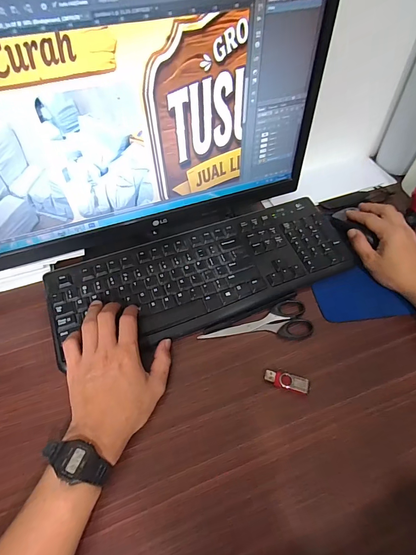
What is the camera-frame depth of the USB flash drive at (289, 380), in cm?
37.9
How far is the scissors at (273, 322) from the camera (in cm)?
42.2
